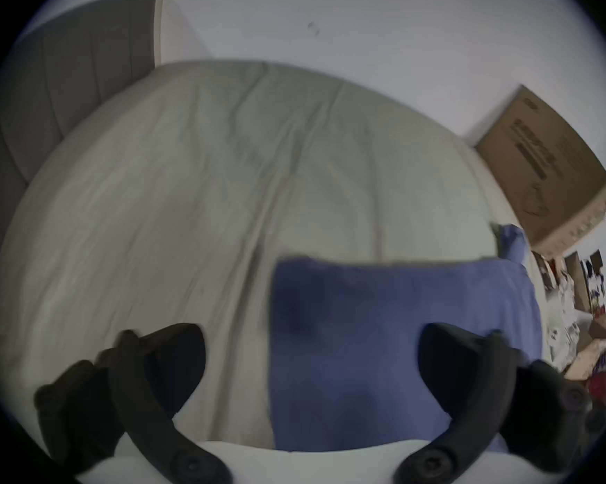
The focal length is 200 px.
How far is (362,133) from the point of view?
31.2 centimetres

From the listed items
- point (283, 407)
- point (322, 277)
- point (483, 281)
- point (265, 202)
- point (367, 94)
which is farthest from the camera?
point (367, 94)

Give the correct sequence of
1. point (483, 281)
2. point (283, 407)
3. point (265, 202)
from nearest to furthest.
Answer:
point (283, 407) → point (265, 202) → point (483, 281)

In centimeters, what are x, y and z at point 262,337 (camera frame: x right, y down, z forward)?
(-3.1, 7.3, 13.8)

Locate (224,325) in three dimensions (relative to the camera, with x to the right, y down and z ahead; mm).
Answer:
(-60, 64, 136)

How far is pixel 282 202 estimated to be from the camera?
0.199 metres

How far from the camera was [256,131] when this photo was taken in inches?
9.67

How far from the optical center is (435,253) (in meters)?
0.220

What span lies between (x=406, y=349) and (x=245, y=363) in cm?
14.4

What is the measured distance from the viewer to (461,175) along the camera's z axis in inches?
14.67

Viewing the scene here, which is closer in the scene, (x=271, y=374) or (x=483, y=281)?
(x=271, y=374)

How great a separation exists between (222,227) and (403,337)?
0.653 feet

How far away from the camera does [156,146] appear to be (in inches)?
7.77

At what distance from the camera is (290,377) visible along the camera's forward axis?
0.418ft

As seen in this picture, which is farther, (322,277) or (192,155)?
(192,155)

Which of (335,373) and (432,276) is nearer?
(335,373)

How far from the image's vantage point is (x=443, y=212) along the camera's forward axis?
26.8cm

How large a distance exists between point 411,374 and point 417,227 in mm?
179

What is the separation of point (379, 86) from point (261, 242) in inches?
30.14

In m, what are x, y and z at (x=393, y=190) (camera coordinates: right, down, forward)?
(0.128, -0.072, 0.254)

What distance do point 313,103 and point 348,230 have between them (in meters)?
0.290

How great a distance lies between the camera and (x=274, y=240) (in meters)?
0.178

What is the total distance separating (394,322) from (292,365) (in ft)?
0.330
